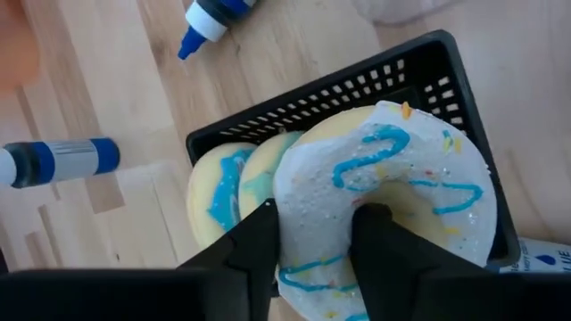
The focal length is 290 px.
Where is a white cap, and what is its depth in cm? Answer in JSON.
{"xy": [9, 170], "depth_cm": 19.9}
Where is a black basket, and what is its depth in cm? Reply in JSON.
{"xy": [415, 74], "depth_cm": 15.9}
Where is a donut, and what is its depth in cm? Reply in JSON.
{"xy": [381, 154], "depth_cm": 8.4}
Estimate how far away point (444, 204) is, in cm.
9.0
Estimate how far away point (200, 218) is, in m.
0.153
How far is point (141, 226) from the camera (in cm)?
28.0
